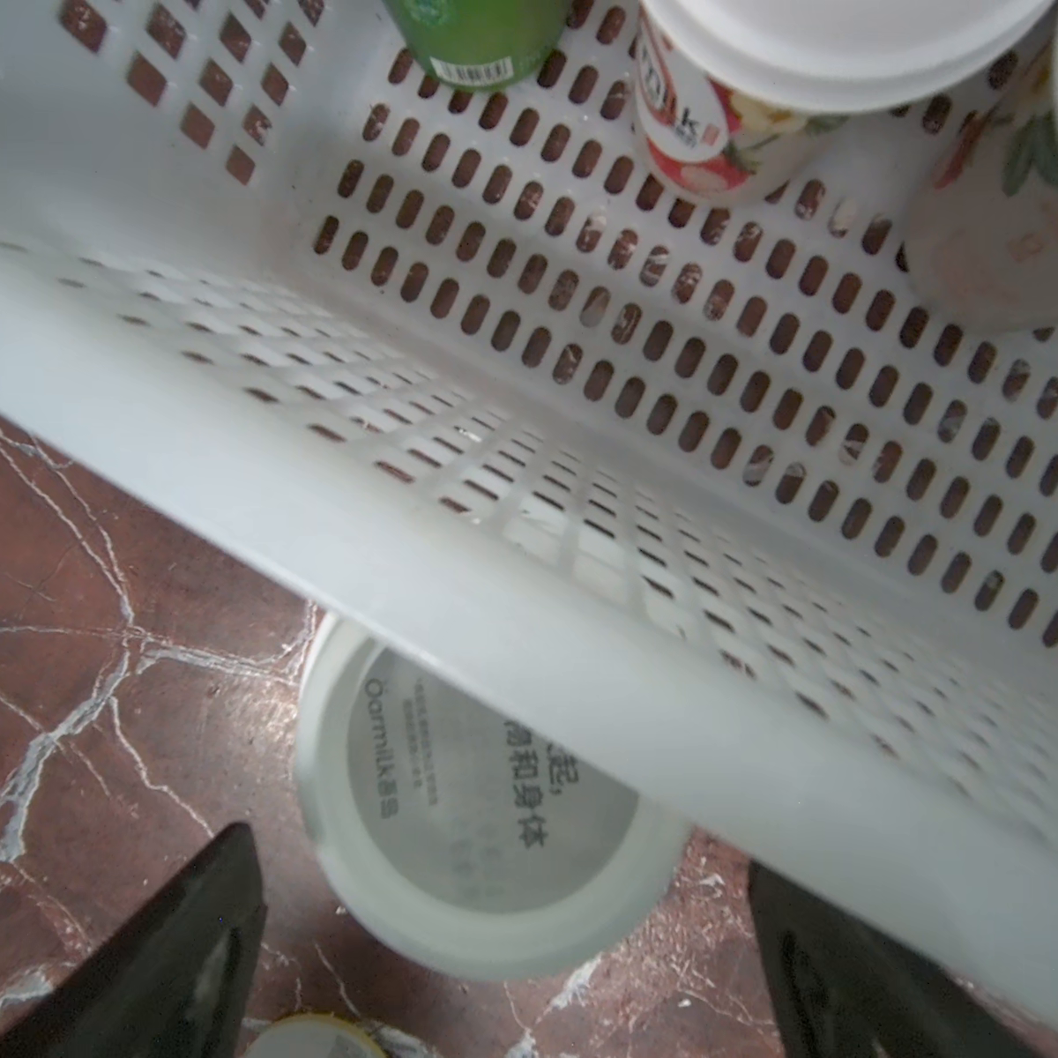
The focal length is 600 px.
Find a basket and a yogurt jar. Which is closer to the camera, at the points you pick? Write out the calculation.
Basket: pixel (494, 587), depth ≈ 6.6 cm
Yogurt jar: pixel (456, 796), depth ≈ 10.6 cm
Compare the depths: 6.6 < 10.6
Closer to the camera: basket
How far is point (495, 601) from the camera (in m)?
0.066
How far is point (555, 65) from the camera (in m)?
0.163
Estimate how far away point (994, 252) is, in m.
0.123
